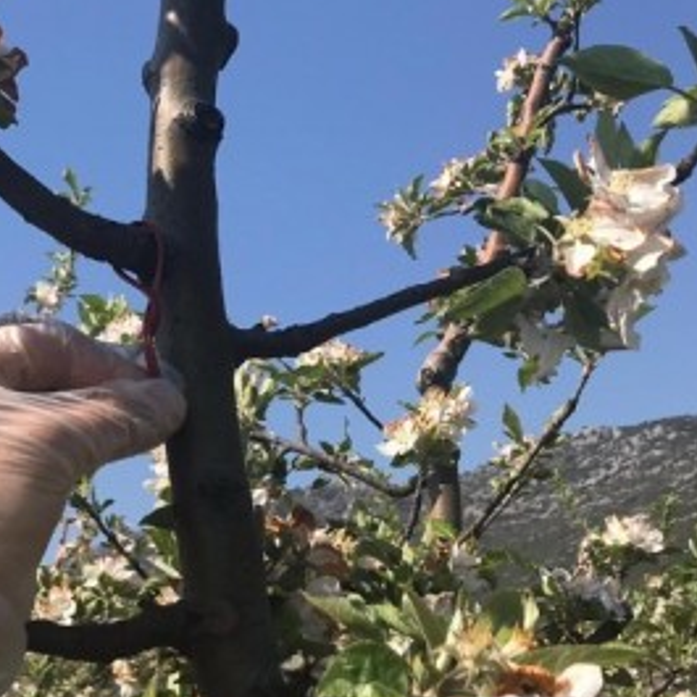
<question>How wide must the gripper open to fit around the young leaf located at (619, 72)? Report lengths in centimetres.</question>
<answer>2.2 centimetres.</answer>
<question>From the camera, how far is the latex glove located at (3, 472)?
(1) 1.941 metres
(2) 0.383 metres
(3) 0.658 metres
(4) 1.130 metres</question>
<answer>(3)</answer>
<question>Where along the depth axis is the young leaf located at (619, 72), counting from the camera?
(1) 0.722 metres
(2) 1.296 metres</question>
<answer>(1)</answer>
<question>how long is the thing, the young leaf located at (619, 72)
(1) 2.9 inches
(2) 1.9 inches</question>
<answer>(2)</answer>
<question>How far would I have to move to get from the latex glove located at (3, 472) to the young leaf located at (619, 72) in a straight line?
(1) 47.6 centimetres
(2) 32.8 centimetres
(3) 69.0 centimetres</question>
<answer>(2)</answer>
